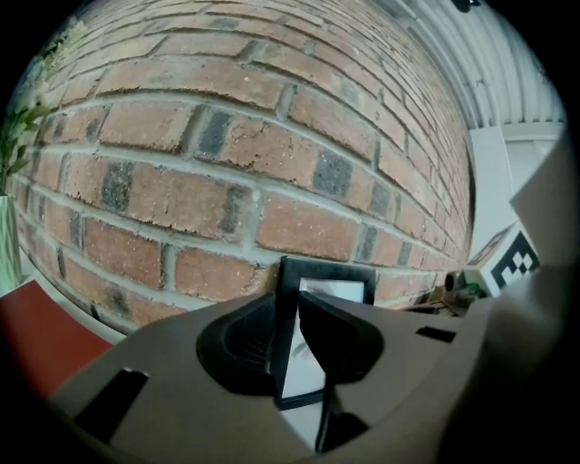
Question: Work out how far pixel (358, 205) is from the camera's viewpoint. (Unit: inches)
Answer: 5.5 inches

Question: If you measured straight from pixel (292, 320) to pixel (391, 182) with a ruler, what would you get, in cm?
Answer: 20.1 centimeters

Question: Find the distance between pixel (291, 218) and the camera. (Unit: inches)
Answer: 4.6 inches

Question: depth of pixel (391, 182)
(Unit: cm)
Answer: 15.3 centimeters

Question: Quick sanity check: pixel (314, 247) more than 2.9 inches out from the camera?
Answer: Yes

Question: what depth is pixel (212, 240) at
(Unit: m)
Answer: 0.100 meters

